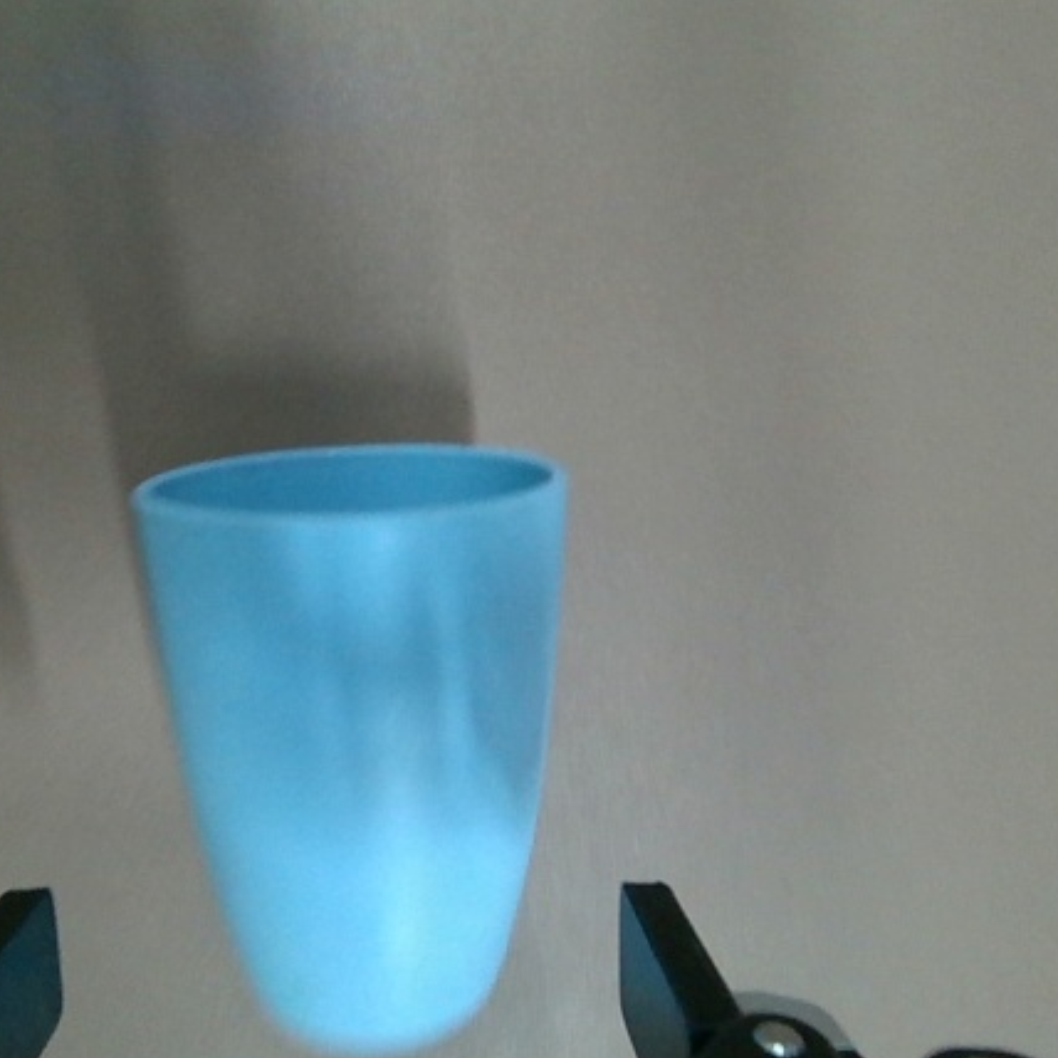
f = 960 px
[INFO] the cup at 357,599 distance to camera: 16 cm.
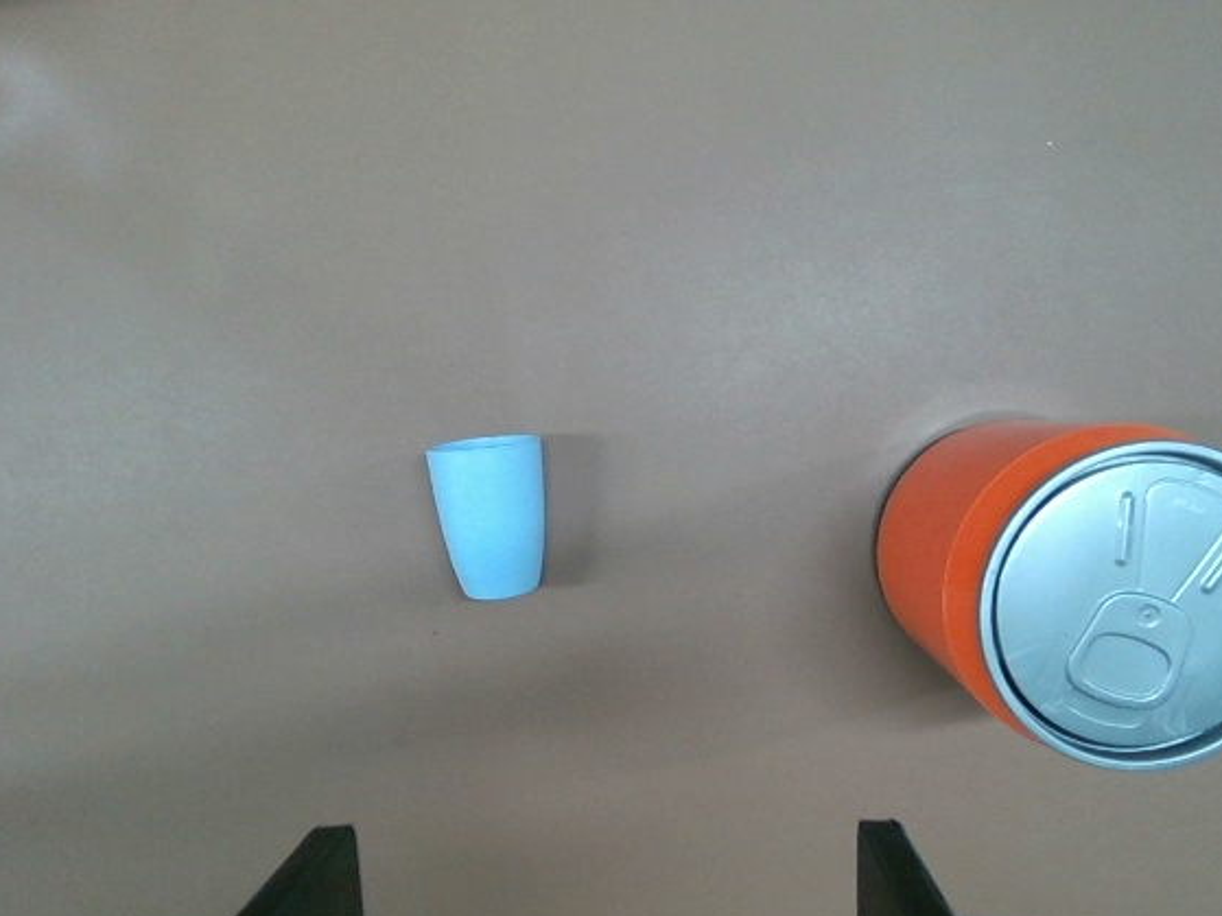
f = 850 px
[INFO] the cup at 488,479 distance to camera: 56 cm.
